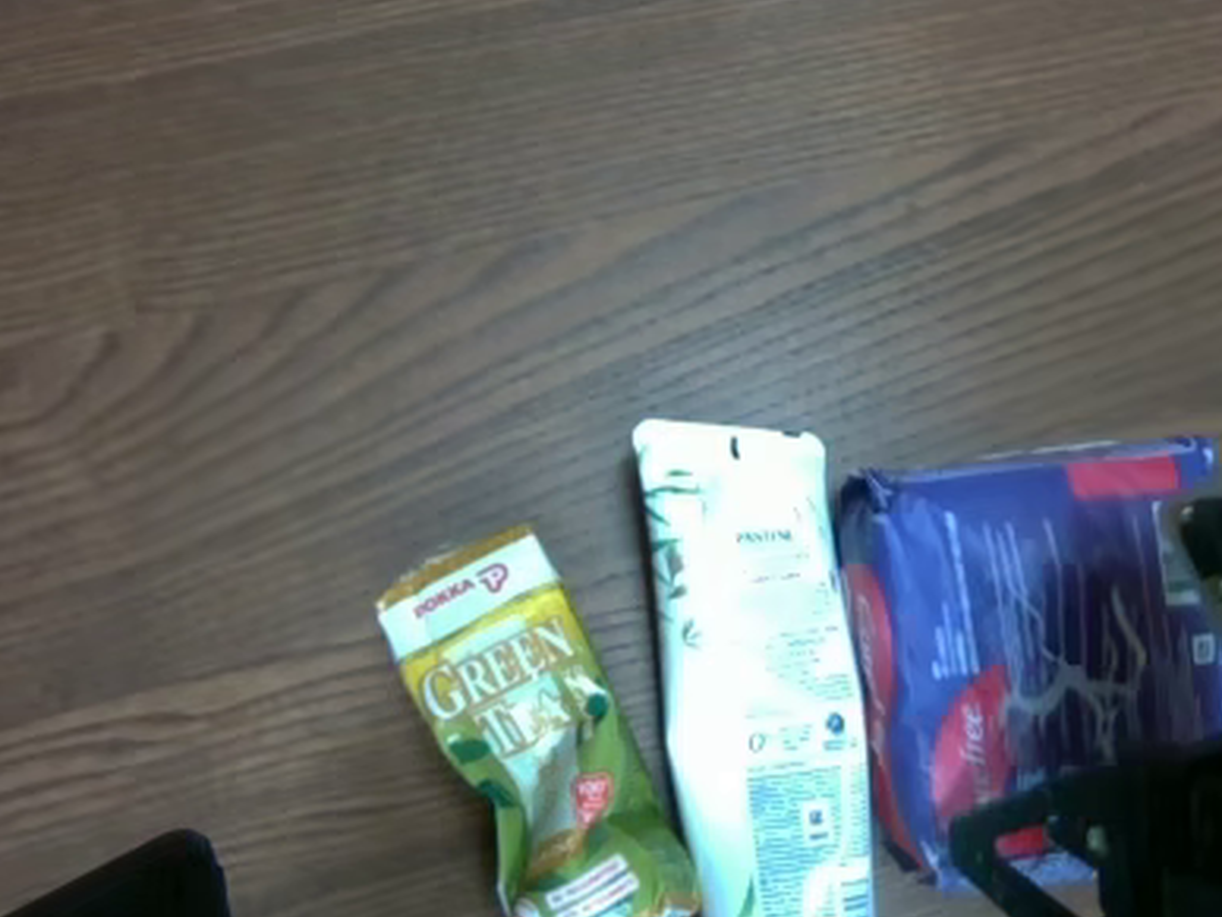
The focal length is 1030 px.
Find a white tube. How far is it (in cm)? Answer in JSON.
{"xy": [757, 716], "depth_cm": 31.6}
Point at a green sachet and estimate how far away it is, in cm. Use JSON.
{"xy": [536, 761], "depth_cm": 29.6}
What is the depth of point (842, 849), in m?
0.308
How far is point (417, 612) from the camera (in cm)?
30.3
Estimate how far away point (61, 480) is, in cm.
33.3
